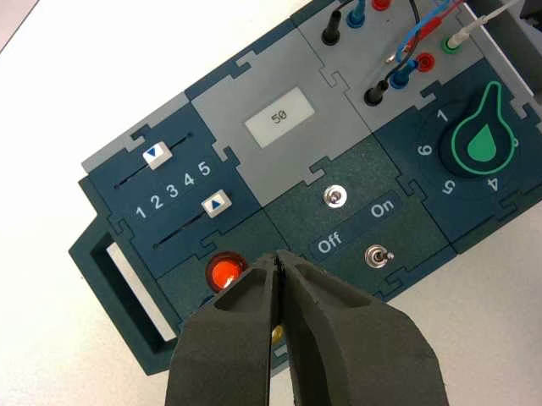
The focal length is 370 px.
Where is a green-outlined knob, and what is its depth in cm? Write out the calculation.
Position in the image: (478, 147)
Endpoints: (463, 117), (511, 157)
Size in pixels = √((511 - 463)² + (157 - 117)²) = 62 px
Actual size ≈ 4.3 cm
Distance from the camera = focal length × actual size / size in pixels = 370 × 4.3 / 62 = 25.7 cm
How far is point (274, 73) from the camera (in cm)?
28.9
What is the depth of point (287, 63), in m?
0.288
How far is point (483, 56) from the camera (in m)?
0.278
